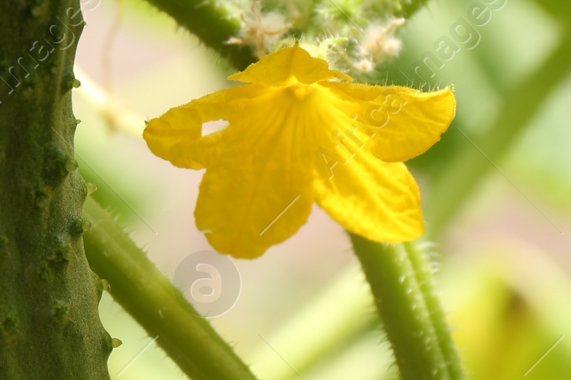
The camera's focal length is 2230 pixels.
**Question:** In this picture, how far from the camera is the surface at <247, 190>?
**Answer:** The depth is 30.7 cm.

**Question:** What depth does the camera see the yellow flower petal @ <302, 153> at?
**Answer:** About 30.5 cm from the camera.

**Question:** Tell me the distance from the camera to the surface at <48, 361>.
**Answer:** 29.5 cm from the camera.

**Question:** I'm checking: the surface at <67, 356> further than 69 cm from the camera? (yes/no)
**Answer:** no

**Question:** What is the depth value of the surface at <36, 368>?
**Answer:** Estimated at 29.4 cm.

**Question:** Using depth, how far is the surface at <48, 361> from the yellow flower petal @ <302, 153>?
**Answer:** The distance is about 4.5 cm.

